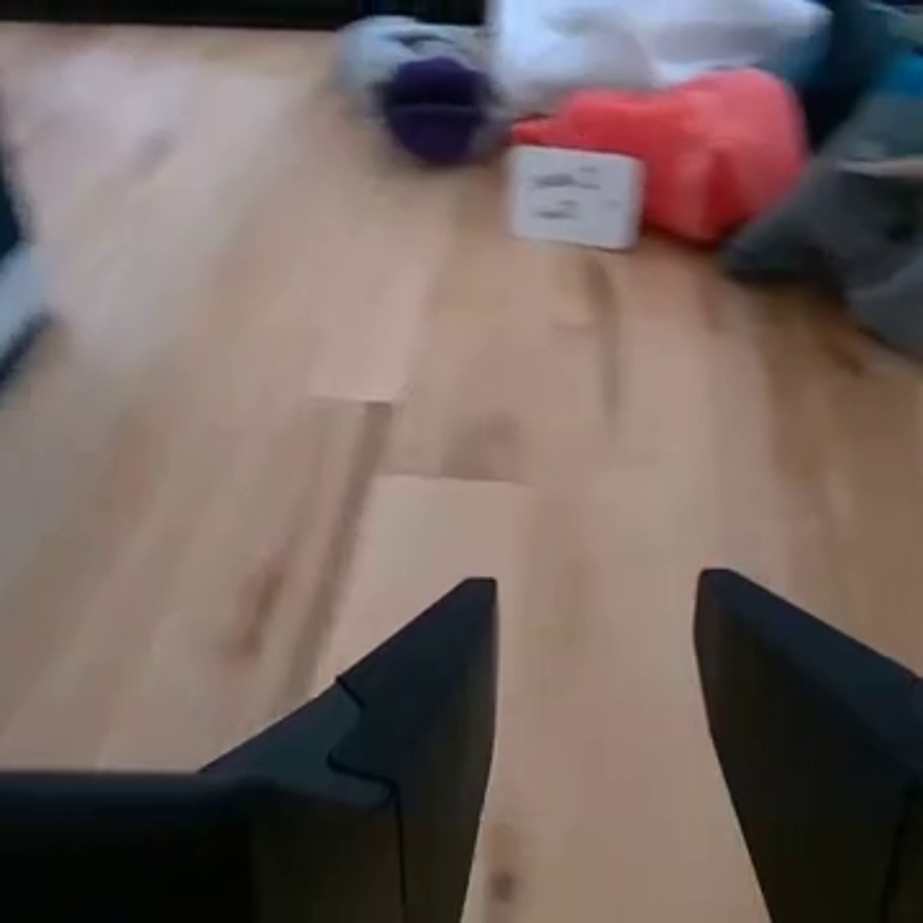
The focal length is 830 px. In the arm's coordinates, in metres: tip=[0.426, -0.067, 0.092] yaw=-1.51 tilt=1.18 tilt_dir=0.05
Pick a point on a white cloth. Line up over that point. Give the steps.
White cloth: pixel (570, 42)
Spot straight below the gripper: (569, 886)
Error right in the image ~ 0.008 m
Error up in the image ~ 0.328 m
Image right, in the arm's axes = (cos(yaw), sin(yaw)) = (cos(-1.51), sin(-1.51)) = (0.061, -0.998)
Image up, in the arm's axes = (-sin(yaw), cos(yaw)) = (0.998, 0.061)
Move = error right * image right + error up * image up = 0.008 * (0.061, -0.998) + 0.328 * (0.998, 0.061) = (0.328, 0.012) m
Goal = tip + move = (0.426, -0.067) + (0.328, 0.012) = (0.754, -0.055) m
Distance to move = sqrt(0.328**2 + 0.012**2) = 0.328 m
Already lined up (within 0.02 m)? 0.328 >= 0.02, so no
